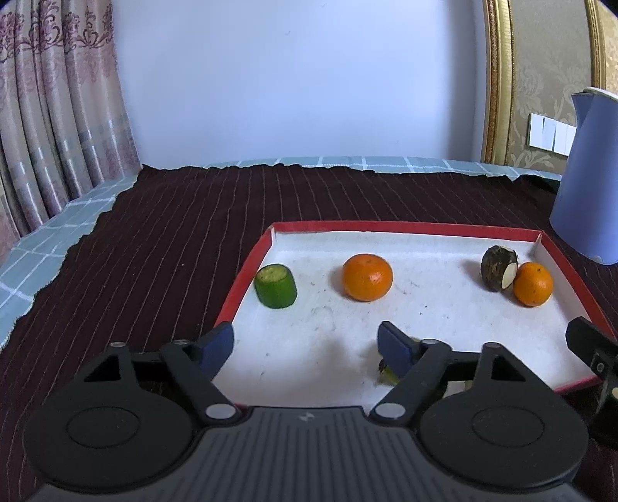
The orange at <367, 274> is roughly 0.043 m across.
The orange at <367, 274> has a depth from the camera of 0.230 m.
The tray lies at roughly 0.205 m from the camera.
